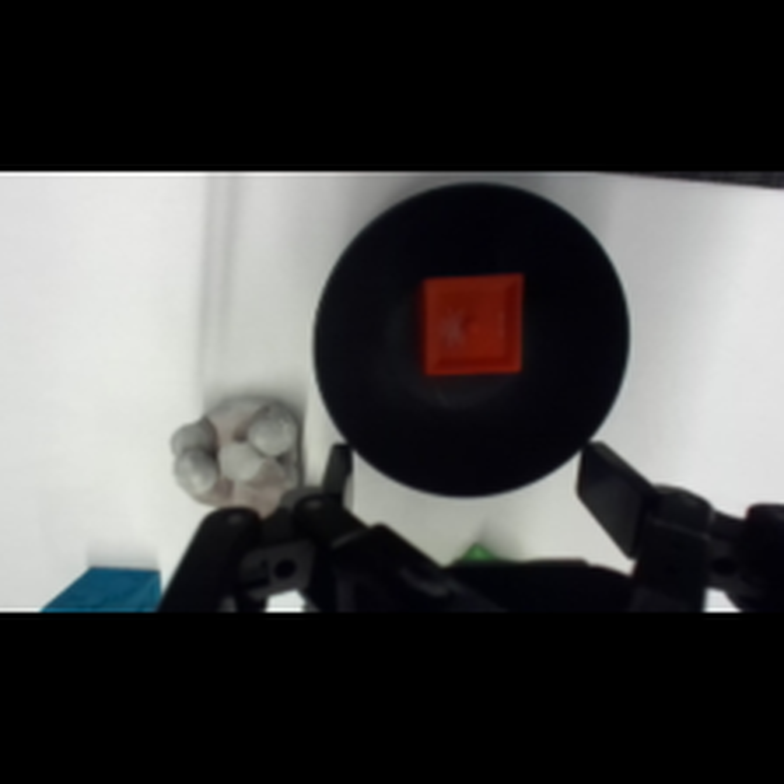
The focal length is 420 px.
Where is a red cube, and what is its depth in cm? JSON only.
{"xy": [474, 327], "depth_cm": 26.0}
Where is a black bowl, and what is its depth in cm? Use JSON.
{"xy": [376, 404], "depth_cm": 27.9}
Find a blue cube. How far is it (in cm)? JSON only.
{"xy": [106, 593], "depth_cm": 30.3}
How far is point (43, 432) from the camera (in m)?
0.31
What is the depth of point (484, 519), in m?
0.32
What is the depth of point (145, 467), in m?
0.31
